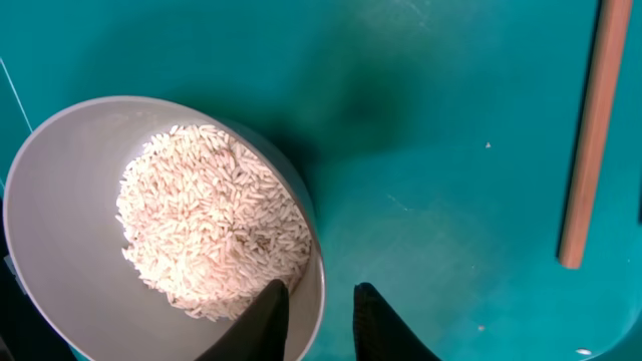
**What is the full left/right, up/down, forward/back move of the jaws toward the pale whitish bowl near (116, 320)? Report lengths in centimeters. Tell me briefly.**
8.6cm left, 4.0cm down and 2.6cm forward.

